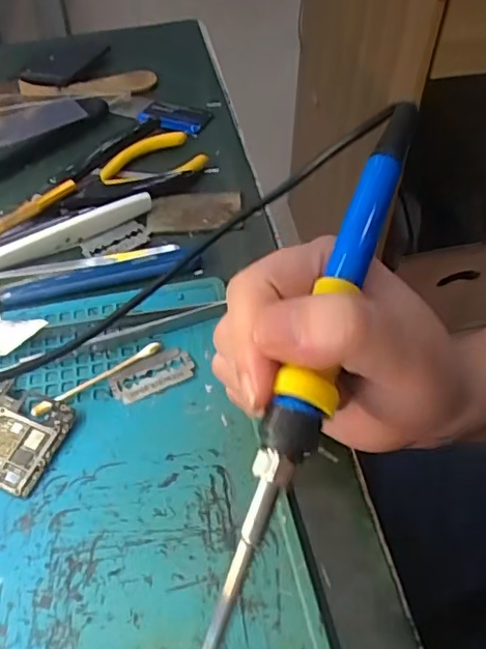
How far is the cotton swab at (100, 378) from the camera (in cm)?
28.8
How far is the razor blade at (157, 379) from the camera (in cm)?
28.9
